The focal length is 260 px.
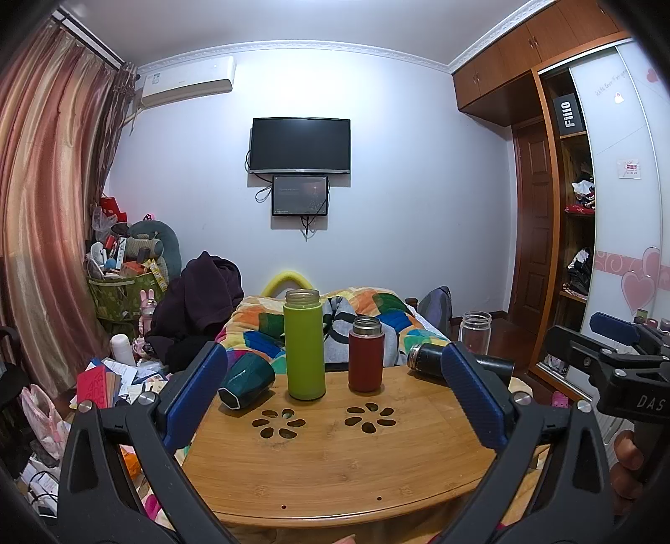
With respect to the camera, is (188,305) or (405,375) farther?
(188,305)

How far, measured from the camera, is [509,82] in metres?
1.156

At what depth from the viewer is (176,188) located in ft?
5.478

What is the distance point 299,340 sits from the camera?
1.243ft

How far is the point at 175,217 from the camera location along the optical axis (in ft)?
5.600

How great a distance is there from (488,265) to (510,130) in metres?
1.484

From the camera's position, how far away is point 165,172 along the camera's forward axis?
1626 mm

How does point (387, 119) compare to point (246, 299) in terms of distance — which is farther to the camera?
point (387, 119)

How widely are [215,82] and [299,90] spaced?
694 millimetres

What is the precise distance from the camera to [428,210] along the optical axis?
2003mm

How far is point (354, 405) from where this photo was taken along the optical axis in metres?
0.373

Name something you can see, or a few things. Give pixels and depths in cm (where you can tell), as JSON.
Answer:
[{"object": "tall green cup", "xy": [305, 345], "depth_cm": 38.0}, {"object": "small bamboo table", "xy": [335, 460], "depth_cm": 25.0}, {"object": "black cup", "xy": [436, 358]}, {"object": "wardrobe", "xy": [578, 209]}, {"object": "TV", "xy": [300, 144], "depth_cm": 171.2}, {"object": "clear glass cup", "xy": [474, 333]}]

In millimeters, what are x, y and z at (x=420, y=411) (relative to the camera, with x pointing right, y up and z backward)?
(133, -221, -343)

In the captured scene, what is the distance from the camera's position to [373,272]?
2025 millimetres

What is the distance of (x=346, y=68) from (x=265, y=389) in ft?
7.623

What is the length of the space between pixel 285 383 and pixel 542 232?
243.1 cm

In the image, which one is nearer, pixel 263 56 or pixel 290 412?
pixel 290 412

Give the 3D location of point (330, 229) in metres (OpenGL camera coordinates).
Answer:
(-0.039, 0.305, -1.918)
